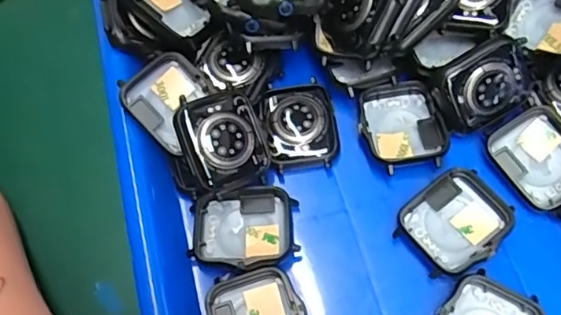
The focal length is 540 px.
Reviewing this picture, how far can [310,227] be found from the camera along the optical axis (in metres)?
0.25

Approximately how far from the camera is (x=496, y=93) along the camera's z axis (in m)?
0.25

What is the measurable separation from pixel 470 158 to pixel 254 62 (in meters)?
0.11

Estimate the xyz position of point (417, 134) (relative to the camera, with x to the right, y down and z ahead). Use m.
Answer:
(0.067, -0.011, 0.265)

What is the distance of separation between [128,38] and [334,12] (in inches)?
3.97

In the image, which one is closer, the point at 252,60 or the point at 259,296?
the point at 259,296

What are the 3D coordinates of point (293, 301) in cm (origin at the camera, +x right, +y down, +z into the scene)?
(0.5, 6.0, 22.8)

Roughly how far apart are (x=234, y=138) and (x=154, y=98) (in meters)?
0.05

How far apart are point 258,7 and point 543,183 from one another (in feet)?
0.50

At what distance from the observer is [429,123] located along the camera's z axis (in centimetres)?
26.4

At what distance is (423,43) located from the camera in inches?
10.56

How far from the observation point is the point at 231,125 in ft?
0.80

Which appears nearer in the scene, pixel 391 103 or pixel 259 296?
pixel 259 296

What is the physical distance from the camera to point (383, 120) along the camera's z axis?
0.27 metres

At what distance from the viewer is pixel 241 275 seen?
0.766 feet

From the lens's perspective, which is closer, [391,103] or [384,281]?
[384,281]

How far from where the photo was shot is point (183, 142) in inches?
9.54

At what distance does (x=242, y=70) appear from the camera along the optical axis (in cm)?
26.5

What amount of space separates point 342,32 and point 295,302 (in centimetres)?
12.6

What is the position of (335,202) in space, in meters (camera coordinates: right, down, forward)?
(0.026, 0.021, 0.257)

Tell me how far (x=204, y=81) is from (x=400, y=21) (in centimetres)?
9.5
